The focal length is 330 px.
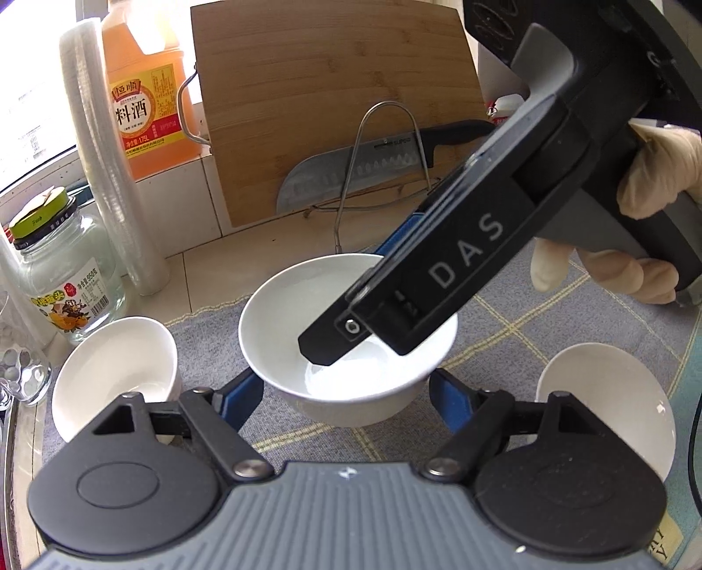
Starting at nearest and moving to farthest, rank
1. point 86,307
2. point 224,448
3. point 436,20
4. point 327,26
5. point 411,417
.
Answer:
point 224,448 < point 411,417 < point 86,307 < point 327,26 < point 436,20

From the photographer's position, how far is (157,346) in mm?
205

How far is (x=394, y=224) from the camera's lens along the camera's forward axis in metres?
0.380

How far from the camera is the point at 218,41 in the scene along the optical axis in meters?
0.231

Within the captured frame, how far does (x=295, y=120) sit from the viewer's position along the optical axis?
28.5 cm

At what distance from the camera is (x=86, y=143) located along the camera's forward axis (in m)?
0.199

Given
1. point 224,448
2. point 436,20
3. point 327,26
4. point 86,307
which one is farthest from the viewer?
point 436,20

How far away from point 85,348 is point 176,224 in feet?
0.668

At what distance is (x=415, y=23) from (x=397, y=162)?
0.665ft

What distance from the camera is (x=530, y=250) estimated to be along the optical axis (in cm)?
33.5

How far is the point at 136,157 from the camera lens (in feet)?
0.933

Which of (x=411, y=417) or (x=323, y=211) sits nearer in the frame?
(x=411, y=417)

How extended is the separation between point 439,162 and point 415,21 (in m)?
0.196

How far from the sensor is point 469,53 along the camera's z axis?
33.8 centimetres

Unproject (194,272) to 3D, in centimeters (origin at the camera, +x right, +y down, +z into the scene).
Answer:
(-17.1, -2.6, 34.0)

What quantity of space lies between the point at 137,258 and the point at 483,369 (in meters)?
0.338

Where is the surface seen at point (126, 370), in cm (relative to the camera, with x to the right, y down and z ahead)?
(-17.2, 5.8, 20.9)

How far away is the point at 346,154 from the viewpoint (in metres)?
0.305

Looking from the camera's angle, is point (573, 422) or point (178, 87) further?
point (178, 87)

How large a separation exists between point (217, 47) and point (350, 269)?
26.1 cm

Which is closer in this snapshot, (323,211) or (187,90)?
(187,90)

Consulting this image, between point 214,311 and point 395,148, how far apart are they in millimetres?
245

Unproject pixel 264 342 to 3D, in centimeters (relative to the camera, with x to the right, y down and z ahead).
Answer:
(-4.2, 2.4, 16.2)
